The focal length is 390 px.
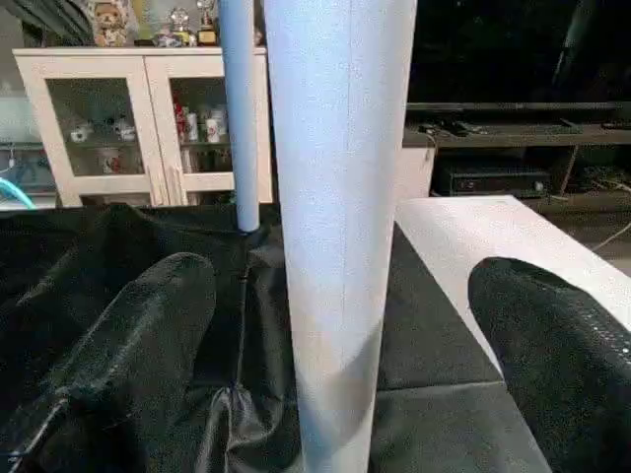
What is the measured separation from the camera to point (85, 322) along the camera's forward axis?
1.029ft

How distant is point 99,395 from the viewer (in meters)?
0.057

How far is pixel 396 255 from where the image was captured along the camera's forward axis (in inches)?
17.33

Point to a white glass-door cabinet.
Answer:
[108,123]

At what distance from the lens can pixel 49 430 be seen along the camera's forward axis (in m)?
0.052

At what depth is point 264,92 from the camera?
1083 mm

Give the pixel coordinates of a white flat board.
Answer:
[474, 245]

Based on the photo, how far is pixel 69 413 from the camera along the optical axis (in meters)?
0.054

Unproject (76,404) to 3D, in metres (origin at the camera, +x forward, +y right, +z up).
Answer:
(0.055, -0.034, -0.023)

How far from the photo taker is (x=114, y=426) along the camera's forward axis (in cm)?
6.0

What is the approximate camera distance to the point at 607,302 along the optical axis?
0.380m
